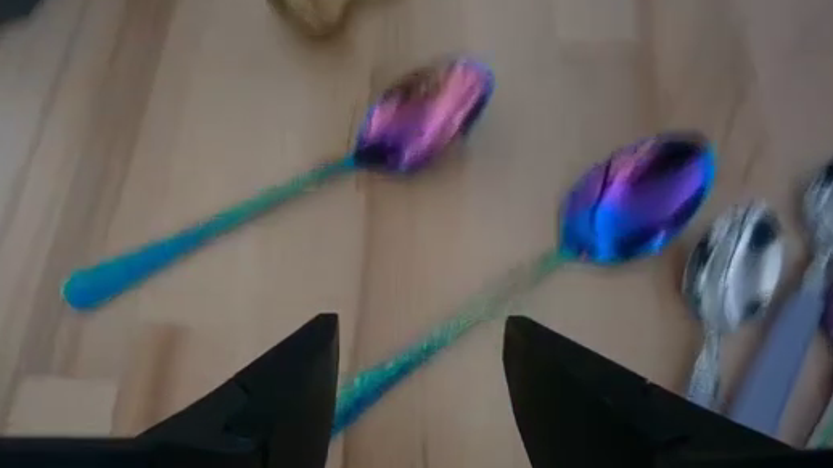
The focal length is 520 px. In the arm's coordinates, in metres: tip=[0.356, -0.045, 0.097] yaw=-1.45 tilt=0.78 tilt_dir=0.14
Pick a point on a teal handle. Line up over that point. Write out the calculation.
Teal handle: at (418, 346)
Where the gripper would land: (417, 411)
Offset right in the picture ~ 0.001 m
Offset up in the picture ~ 0.025 m
Picture right, in the arm's axes = (cos(yaw), sin(yaw)) = (cos(-1.45), sin(-1.45)) = (0.121, -0.993)
Picture up, in the arm's axes = (-sin(yaw), cos(yaw)) = (0.993, 0.121)
Move = offset right * picture right + offset up * picture up = 0.001 * (0.121, -0.993) + 0.025 * (0.993, 0.121) = (0.025, 0.002) m
Target = tip + move = (0.356, -0.045) + (0.025, 0.002) = (0.381, -0.043) m
Length of the move = sqrt(0.025**2 + 0.002**2) = 0.025 m
Lined up to begin with (within 0.02 m)? 0.025 >= 0.02, so no
